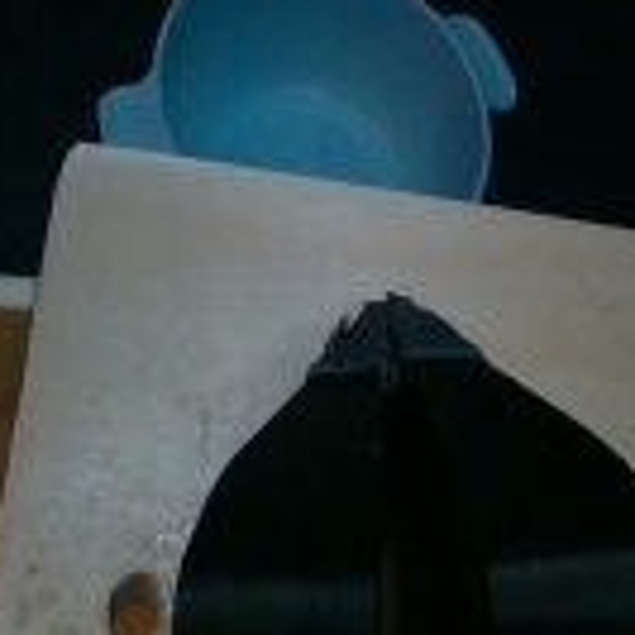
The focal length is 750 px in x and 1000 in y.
Operator: how about point <97, 608>, is it farther than 23 centimetres from the camera
Robot: no
Operator: Depth estimate for point <93, 231>, please. Roughly is fine. Spell it out.
Robot: fourteen centimetres
Operator: Give me the range from the camera to point <54, 412>. Roughly is fine. Spell it out.
Robot: twelve centimetres
